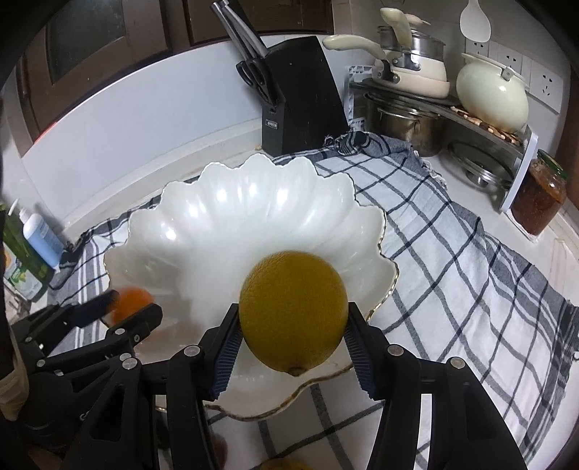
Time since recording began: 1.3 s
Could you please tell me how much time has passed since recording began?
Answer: 1.3 s have passed since recording began.
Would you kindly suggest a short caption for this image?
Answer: Gripper at work in a kitchen
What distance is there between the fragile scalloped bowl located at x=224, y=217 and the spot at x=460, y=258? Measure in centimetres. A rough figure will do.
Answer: Straight line: 30 cm.
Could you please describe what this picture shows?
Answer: A black robotic gripper holds a round fruit over a large scalloped dish on a cloth-covered surface, with kitchenware in the background.
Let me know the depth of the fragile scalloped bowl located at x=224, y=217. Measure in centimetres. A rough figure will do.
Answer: Estimated at 28 cm.
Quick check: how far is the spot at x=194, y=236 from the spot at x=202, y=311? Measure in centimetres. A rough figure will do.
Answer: Somewhere around 10 cm.
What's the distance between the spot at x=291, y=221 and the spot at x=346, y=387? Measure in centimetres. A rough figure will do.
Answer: That's roughly 19 cm.
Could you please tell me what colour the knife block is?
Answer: The knife block is black.
